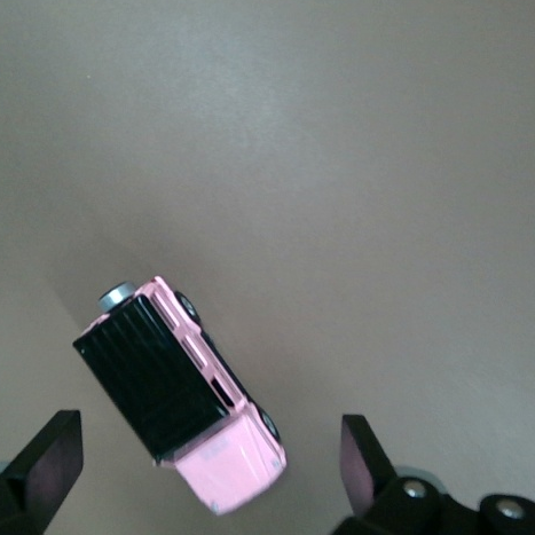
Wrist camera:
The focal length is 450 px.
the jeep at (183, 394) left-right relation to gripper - left
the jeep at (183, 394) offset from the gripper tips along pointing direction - 3.1 cm
